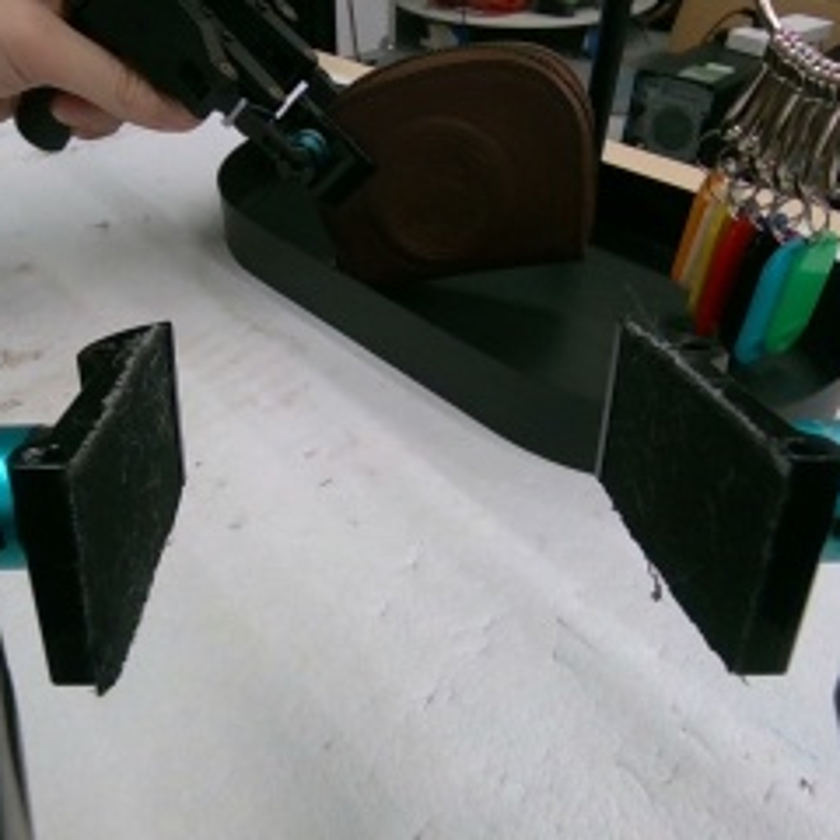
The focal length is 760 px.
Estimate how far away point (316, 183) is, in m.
0.296
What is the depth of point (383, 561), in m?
0.224
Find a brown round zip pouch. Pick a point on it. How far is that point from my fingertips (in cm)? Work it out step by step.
Where the fingertips would meet: pixel (391, 463), depth ~ 11.2 cm
Brown round zip pouch: pixel (470, 120), depth ~ 27.6 cm
Ahead = object depth - fingertip depth = 27.6 - 11.2 = 16.4 cm
Right of the fingertips ~ 4.2 cm
Down from the fingertips ~ -11.5 cm
Distance = sqrt(ahead**2 + right**2 + down**2) = sqrt(16.4**2 + 4.2**2 + (-11.5)**2) = 20.5 cm
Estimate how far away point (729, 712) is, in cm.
18.5
